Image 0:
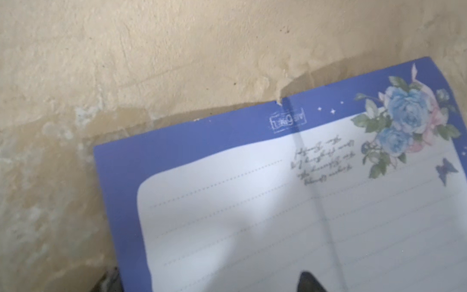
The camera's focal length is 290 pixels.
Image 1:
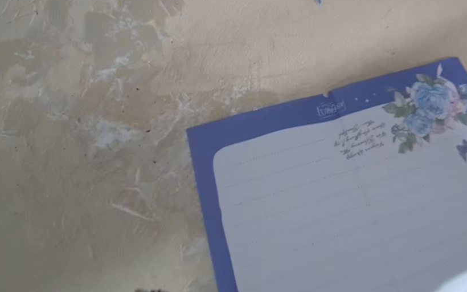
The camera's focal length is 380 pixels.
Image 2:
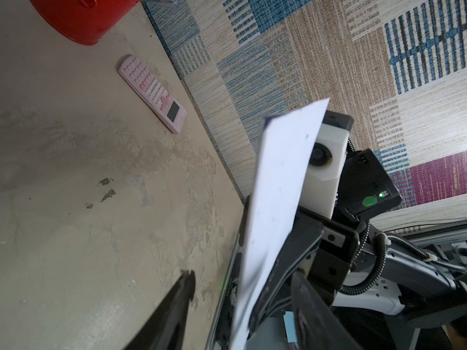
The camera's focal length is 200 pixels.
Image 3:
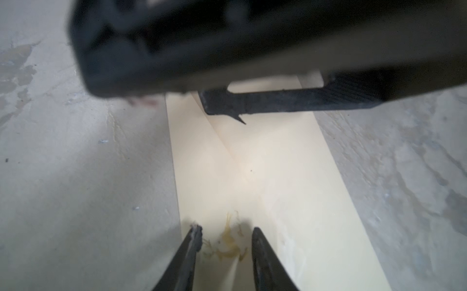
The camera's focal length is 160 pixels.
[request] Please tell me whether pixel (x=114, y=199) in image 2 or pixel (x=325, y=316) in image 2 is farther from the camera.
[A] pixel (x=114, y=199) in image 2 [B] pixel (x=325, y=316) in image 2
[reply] [A] pixel (x=114, y=199) in image 2
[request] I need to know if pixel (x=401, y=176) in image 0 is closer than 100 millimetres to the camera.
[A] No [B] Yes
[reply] [A] No
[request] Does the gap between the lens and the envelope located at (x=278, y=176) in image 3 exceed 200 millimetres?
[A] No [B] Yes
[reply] [A] No
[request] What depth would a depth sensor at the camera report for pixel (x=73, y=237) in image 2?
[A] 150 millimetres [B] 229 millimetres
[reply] [B] 229 millimetres
